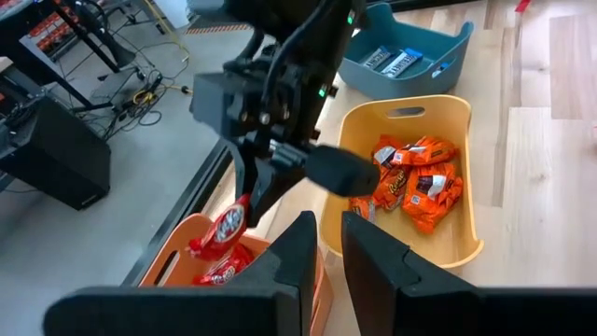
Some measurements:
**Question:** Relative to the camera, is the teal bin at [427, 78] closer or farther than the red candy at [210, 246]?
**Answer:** Farther.

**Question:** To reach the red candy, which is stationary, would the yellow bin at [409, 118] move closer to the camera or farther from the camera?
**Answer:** Closer.

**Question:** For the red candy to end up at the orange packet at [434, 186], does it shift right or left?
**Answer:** Right.

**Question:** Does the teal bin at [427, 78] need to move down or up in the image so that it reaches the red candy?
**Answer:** Down.

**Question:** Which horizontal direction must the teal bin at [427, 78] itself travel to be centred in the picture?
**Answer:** Left.

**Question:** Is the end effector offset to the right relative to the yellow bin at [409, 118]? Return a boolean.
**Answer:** False

